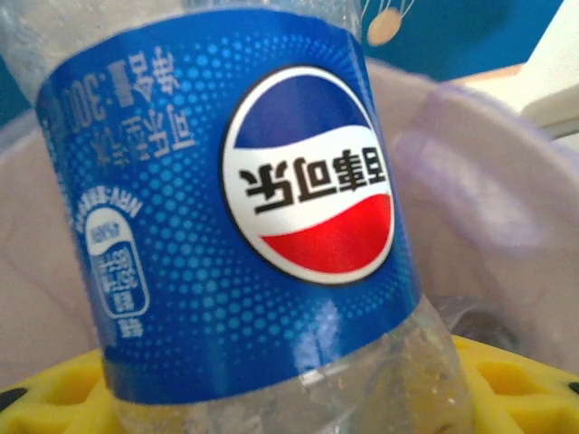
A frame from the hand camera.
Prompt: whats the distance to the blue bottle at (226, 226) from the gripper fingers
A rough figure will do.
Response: 5 cm

